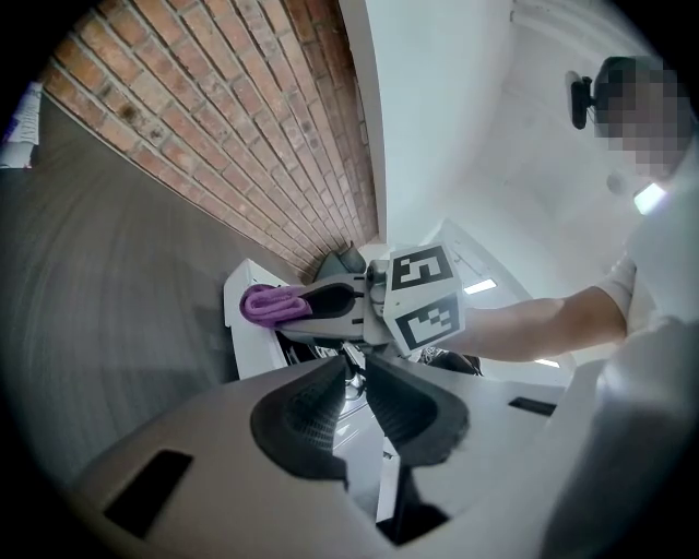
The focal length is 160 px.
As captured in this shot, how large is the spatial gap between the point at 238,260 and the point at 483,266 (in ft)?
12.944

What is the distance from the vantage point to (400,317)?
0.121 meters

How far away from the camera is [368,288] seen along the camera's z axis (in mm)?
185

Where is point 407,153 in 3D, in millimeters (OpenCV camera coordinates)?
(288, -626, 708)

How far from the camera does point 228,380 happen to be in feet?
0.529

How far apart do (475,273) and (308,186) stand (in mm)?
3967

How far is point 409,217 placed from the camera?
139.5cm

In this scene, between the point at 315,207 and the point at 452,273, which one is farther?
the point at 315,207

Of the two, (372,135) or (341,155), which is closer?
(372,135)

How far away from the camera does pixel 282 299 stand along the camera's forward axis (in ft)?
0.573

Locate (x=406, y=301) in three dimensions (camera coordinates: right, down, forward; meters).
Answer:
(0.042, 0.020, 0.121)

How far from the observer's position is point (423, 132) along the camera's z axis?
644 millimetres

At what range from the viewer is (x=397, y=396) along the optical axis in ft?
0.231

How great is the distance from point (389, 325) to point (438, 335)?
0.054m

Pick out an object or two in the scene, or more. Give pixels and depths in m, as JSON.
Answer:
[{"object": "cloth", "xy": [262, 304], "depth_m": 0.170}, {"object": "stove", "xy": [246, 340], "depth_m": 0.181}]

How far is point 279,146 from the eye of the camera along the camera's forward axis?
0.444m

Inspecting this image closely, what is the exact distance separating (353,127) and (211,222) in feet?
2.150

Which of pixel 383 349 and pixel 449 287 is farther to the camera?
pixel 383 349
